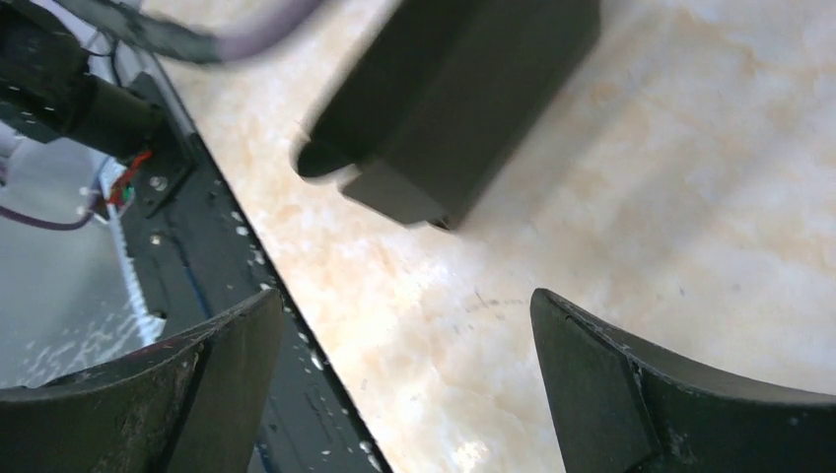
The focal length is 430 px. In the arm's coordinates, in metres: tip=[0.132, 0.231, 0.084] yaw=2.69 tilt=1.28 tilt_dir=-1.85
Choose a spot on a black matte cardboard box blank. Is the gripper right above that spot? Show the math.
Black matte cardboard box blank: pixel (462, 69)
Spot straight below the gripper: (482, 329)
Gap right in the picture ≈ 0.028 m (measured parallel to the ground, though from here the point appears left of the landing spot)
Gap up in the picture ≈ 0.082 m
Picture right, in the arm's axes = (cos(yaw), sin(yaw)) = (cos(2.69), sin(2.69)) = (-0.900, 0.436)
Picture up, in the arm's axes = (-sin(yaw), cos(yaw)) = (-0.436, -0.900)
Move = gap right * picture right + gap up * picture up = 0.028 * (-0.900, 0.436) + 0.082 * (-0.436, -0.900) = (-0.061, -0.062) m
New position = tip + move = (0.132, 0.231) + (-0.061, -0.062) = (0.071, 0.169) m
Length of the move = sqrt((-0.061)^2 + (-0.062)^2) = 0.087 m
Lined up (within 0.02 m)? 0.087 >= 0.02, so no
